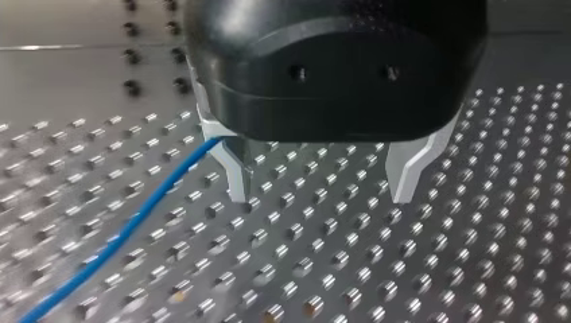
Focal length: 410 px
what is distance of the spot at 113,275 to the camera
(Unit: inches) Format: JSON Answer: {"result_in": 7.6}
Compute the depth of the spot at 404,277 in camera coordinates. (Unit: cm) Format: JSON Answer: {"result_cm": 21.4}
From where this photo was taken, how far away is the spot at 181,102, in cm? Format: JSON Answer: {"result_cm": 26.2}
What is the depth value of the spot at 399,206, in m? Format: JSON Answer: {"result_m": 0.240}
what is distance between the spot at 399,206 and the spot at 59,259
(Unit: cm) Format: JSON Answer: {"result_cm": 18.0}
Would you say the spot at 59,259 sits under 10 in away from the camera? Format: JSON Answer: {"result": true}
